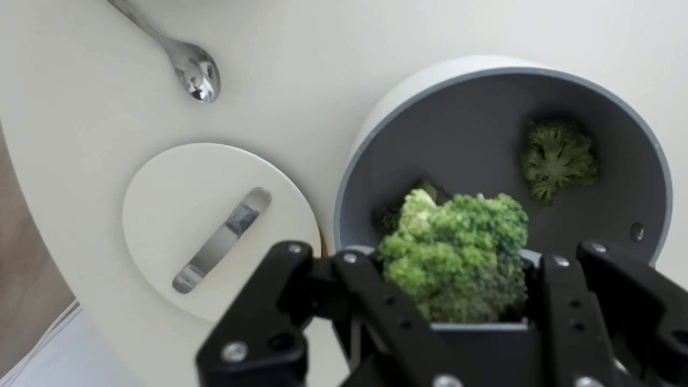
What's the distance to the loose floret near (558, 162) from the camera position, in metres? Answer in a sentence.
The loose floret near (558, 162) lies at roughly 0.311 metres from the camera.

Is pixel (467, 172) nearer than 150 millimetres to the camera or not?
No

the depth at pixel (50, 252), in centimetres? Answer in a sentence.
From the viewpoint of this photo, pixel (50, 252) is 43.6 centimetres away.

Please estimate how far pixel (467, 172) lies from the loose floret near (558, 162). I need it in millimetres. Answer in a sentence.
The 3D distance between pixel (467, 172) and the loose floret near (558, 162) comes to 70 millimetres.

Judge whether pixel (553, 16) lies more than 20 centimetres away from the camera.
Yes

